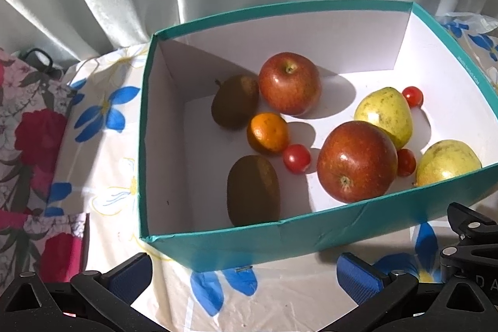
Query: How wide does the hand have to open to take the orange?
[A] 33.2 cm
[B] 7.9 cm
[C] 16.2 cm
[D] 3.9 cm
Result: D
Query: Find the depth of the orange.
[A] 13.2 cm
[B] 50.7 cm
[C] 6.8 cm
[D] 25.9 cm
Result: D
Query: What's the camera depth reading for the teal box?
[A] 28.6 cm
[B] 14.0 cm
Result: A
